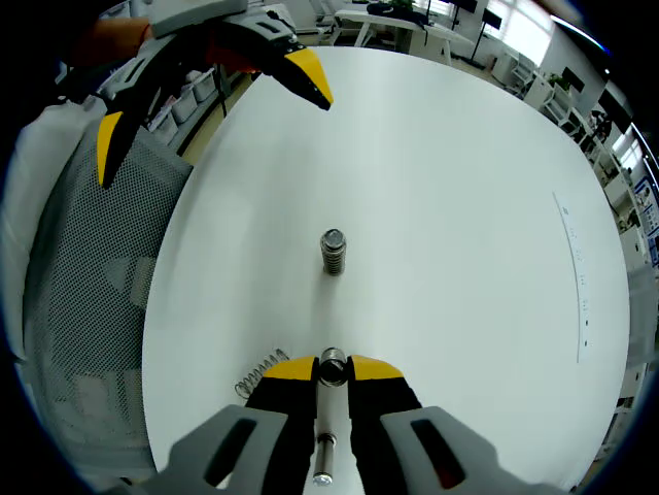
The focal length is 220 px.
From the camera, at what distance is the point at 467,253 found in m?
0.19

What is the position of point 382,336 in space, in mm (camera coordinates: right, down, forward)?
(39, 65, 164)

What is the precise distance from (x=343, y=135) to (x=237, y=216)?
0.523 ft

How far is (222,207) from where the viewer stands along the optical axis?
0.676 feet

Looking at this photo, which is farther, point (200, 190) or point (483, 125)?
point (483, 125)

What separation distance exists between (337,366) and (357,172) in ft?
0.62

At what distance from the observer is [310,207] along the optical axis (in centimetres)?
20.4

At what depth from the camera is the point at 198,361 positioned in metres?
0.15

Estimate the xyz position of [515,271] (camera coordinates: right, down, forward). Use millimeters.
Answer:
(204, 18, 180)

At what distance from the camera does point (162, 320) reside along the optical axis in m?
0.16

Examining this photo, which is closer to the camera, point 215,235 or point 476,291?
point 476,291

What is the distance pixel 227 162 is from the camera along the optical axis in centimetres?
22.9

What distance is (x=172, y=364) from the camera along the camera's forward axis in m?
0.15

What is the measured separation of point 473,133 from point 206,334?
1.459 ft

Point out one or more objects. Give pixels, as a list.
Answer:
- metal pin [325, 449]

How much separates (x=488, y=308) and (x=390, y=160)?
192 millimetres

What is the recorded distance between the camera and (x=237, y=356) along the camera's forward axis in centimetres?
15.7

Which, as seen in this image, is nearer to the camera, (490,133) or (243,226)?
(243,226)
